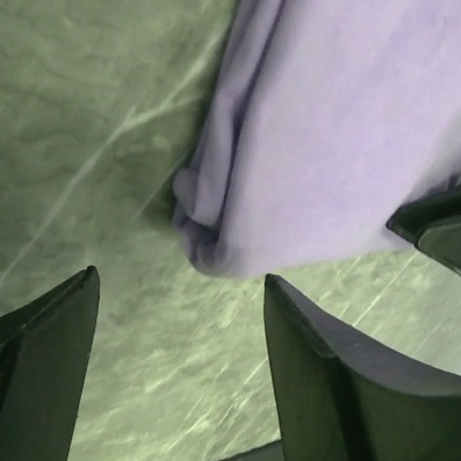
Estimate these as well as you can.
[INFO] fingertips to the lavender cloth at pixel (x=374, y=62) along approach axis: 7.5 centimeters.
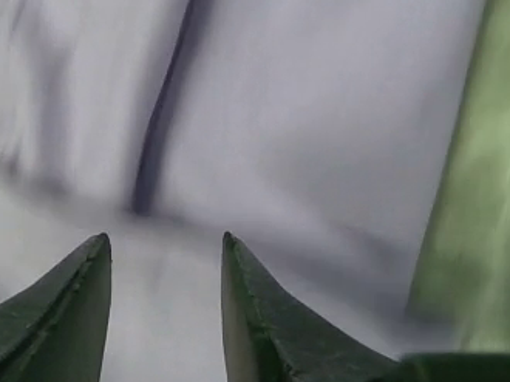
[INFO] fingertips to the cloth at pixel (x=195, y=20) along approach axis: 8.3 centimeters.
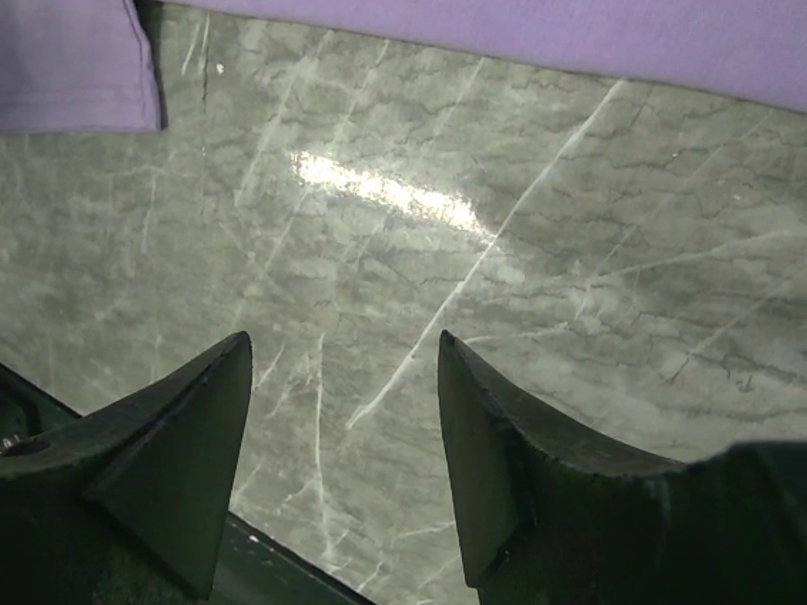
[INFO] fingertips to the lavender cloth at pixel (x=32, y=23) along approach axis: 21.0 centimeters.
